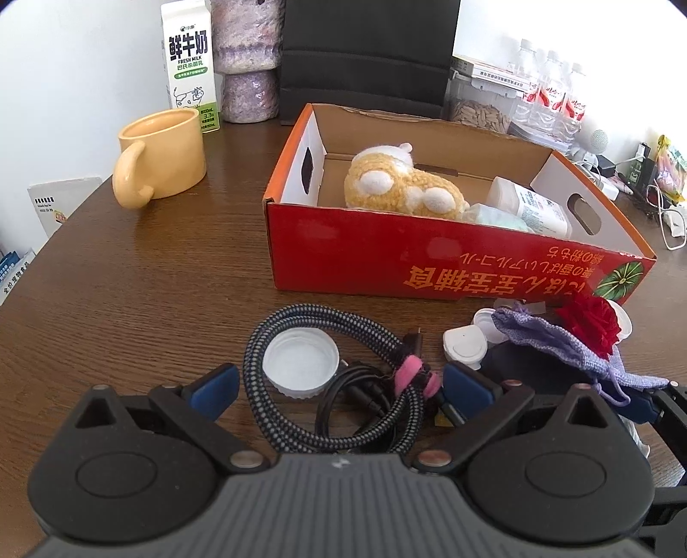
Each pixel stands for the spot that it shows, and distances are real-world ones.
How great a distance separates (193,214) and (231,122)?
289 mm

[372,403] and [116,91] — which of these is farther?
[116,91]

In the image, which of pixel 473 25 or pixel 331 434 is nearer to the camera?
pixel 331 434

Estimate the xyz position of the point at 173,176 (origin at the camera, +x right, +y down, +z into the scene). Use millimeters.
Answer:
(-175, -115, 287)

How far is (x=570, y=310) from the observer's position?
0.634ft

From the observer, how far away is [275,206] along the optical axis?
6.55 inches

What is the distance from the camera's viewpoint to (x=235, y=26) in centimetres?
33.6

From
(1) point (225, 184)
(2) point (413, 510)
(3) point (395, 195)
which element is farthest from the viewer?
(1) point (225, 184)

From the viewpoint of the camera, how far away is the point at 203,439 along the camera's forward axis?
0.211ft

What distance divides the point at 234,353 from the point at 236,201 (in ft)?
0.56

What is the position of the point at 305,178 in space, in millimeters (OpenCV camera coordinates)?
(-30, -90, 255)

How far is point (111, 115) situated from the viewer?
531 mm

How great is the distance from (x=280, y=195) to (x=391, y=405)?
0.13 metres

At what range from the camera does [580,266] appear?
18.8 cm

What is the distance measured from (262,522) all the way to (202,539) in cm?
1.1

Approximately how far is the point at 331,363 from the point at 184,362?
90 mm

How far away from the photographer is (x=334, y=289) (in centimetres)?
21.5

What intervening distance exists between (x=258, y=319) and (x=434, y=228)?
0.12 m

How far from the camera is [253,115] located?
18.10 inches

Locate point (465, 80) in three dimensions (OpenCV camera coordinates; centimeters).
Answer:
(18.4, -30.7, 37.9)

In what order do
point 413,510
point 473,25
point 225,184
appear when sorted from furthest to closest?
point 473,25, point 225,184, point 413,510

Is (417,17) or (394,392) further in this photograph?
(417,17)

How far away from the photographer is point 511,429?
0.238ft
